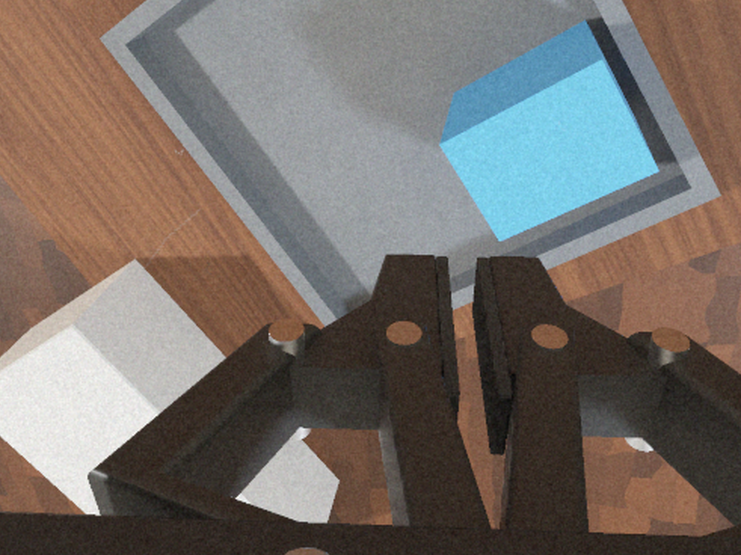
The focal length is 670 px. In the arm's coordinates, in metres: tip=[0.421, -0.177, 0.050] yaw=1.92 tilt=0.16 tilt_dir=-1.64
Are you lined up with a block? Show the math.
Block: pixel (545, 134)
Spot straight below the gripper: (490, 65)
Gap right in the image ≈ 0.017 m
Gap up in the image ≈ -0.005 m
Image right, in the arm's axes = (cos(yaw), sin(yaw)) = (cos(1.92), sin(1.92)) = (-0.342, 0.940)
Image up, in the arm's axes = (-sin(yaw), cos(yaw)) = (-0.940, -0.342)
Move = gap right · image right + gap up · image up = 0.017 · (-0.342, 0.940) + (-0.005) · (-0.940, -0.342) = (-0.001, 0.018) m
Goal = tip + move = (0.421, -0.177) + (-0.001, 0.018) = (0.420, -0.159) m
Length of the move = √((-0.001)² + 0.018²) = 0.018 m
Lined up (within 0.02 m)? 0.018 < 0.02, so yes
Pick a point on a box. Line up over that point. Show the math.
Box: pixel (118, 391)
Spot straight below the gripper: (490, 65)
Gap right in the image ≈ -0.134 m
Gap up in the image ≈ -0.125 m
Image right, in the arm's axes = (cos(yaw), sin(yaw)) = (cos(1.92), sin(1.92)) = (-0.342, 0.940)
Image up, in the arm's axes = (-sin(yaw), cos(yaw)) = (-0.940, -0.342)
Move = gap right · image right + gap up · image up = -0.134 · (-0.342, 0.940) + (-0.125) · (-0.940, -0.342) = (0.163, -0.083) m
Goal = tip + move = (0.421, -0.177) + (0.163, -0.083) = (0.584, -0.260) m
Length of the move = √(0.163² + (-0.083)²) = 0.183 m
Lined up before moving (within 0.02 m)? 0.183 ≥ 0.02, so no
